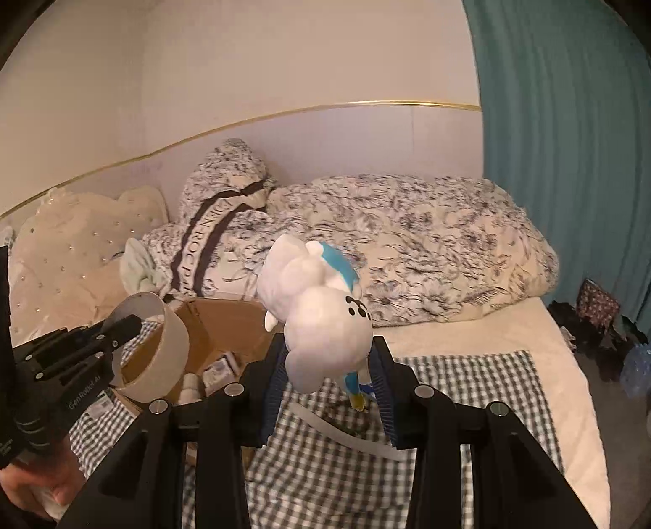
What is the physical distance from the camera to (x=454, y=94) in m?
0.862

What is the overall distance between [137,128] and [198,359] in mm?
1785

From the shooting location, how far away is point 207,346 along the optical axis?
1.753 feet

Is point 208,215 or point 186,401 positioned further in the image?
point 208,215

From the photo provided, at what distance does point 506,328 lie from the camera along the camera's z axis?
1.595ft

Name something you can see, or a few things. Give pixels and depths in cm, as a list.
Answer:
- white plush toy (321, 328): 9.5 cm

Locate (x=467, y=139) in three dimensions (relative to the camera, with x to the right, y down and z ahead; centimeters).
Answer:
(63.0, -57.0, 94.3)

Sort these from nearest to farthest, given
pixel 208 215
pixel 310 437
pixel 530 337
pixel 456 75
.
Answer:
pixel 310 437, pixel 530 337, pixel 208 215, pixel 456 75

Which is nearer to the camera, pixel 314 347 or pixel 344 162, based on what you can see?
pixel 314 347

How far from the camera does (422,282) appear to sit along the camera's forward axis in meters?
0.541

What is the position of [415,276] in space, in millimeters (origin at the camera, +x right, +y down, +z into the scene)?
(200, 25, 550)

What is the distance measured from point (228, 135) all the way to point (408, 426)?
152.0 centimetres

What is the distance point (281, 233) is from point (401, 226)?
0.329m

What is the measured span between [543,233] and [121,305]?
5.324 feet

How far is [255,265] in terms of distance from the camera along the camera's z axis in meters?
0.595

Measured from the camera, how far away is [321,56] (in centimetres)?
93.9

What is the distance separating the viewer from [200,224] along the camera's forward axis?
25.45 inches

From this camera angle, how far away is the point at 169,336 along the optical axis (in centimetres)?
14.1
